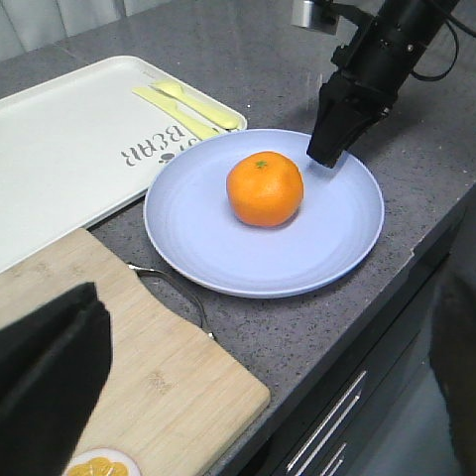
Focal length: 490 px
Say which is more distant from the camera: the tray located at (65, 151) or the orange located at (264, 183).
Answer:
tray
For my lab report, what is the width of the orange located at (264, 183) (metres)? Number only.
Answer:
0.07
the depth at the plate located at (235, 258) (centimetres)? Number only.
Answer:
44
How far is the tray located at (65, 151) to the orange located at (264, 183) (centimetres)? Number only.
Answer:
26
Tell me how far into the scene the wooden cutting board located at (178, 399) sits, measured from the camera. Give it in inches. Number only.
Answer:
13
